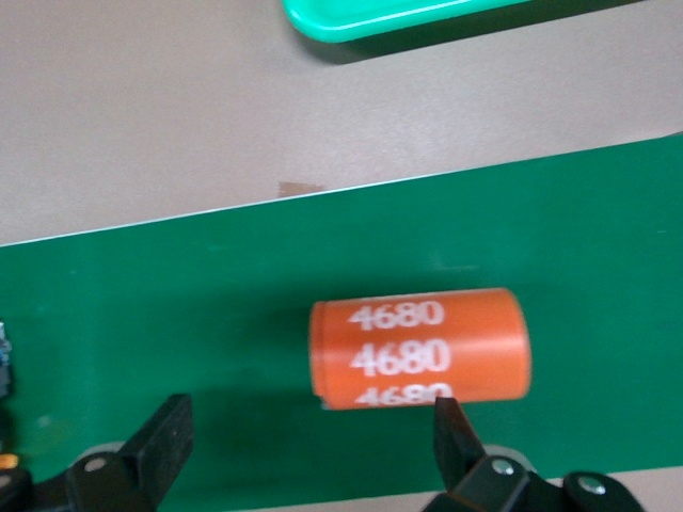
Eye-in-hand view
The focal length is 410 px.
the cylinder at [418, 348] from fingertips, gripper axes (centimetres) = 3.7 right, then 3.0 up, then 1.6 back
